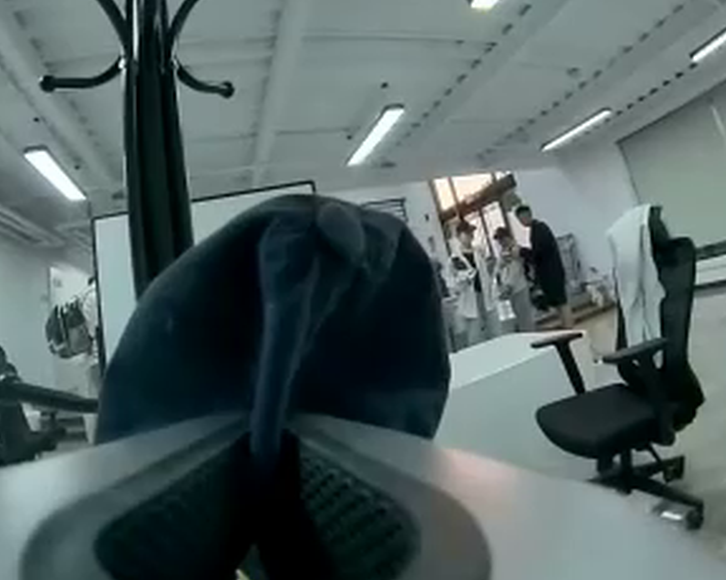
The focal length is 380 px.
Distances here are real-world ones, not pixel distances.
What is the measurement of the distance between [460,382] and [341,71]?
8.274 feet

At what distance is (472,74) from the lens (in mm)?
3373

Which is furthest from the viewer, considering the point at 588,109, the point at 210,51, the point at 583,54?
the point at 588,109

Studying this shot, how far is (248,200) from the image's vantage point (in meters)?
1.830

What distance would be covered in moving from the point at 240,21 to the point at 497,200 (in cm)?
405.5

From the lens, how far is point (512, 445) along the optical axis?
205.4 centimetres

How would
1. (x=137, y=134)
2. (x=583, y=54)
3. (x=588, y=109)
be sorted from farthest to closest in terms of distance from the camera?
(x=588, y=109)
(x=583, y=54)
(x=137, y=134)

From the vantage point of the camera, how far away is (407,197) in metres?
4.821

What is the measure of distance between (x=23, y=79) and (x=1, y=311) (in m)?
3.027

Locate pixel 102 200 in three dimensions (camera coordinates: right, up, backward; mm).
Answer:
(-3017, 994, -3659)

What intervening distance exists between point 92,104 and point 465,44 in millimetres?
3195

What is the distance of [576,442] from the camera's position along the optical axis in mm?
1345

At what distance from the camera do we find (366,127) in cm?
408.6

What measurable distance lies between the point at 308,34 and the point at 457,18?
3.853ft

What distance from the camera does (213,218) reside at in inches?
69.86

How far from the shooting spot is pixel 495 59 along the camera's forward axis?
3068 millimetres

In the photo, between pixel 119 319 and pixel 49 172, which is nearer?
pixel 119 319

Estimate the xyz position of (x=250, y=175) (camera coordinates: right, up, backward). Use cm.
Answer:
(-130.0, 135.7, -422.3)

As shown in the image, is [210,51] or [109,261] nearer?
[109,261]

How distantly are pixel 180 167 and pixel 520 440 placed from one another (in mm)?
2241

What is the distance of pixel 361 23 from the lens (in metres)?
2.343

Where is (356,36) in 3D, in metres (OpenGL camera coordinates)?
(0.035, 1.857, -2.475)
